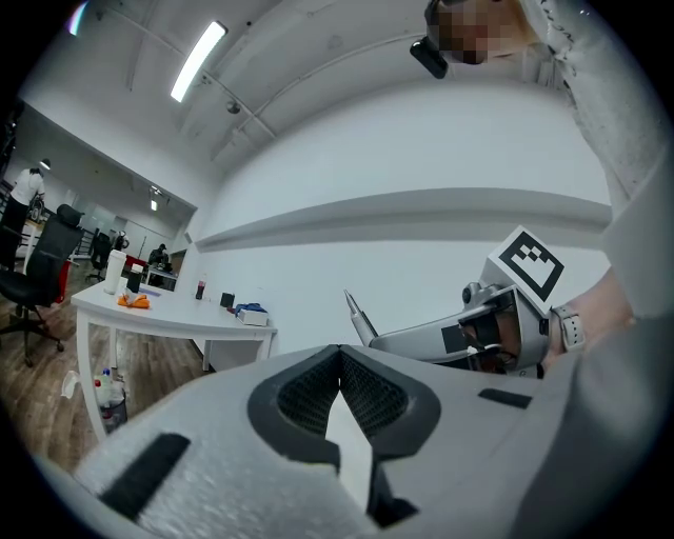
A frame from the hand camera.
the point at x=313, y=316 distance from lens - 83 centimeters
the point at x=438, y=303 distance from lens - 57 centimeters
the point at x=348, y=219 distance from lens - 93 centimeters
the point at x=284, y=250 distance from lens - 112 centimeters
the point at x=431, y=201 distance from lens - 64 centimeters
